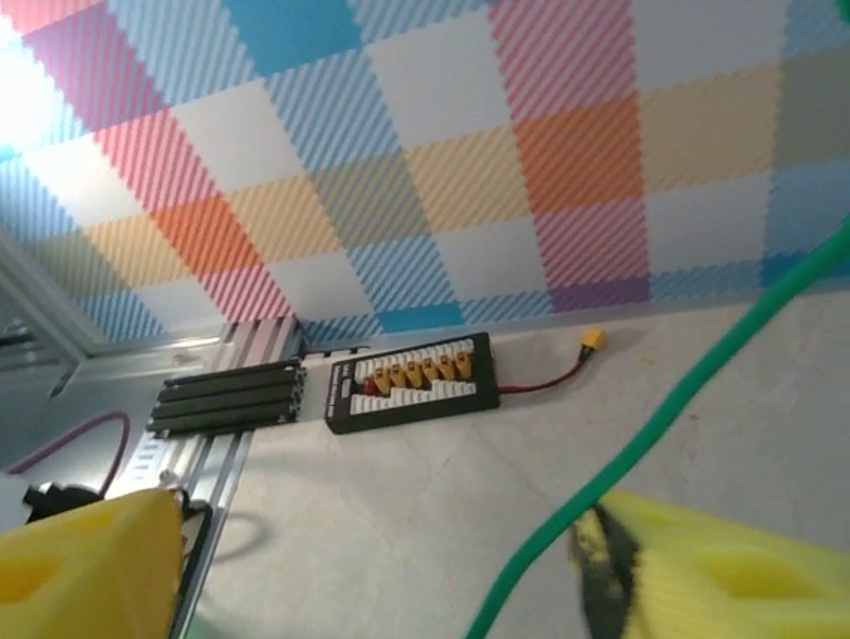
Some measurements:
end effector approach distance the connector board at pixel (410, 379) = 0.33 m
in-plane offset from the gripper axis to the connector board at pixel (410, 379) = 0.03 m right, then 0.20 m down
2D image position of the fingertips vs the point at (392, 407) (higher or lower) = lower
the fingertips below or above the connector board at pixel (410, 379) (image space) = below
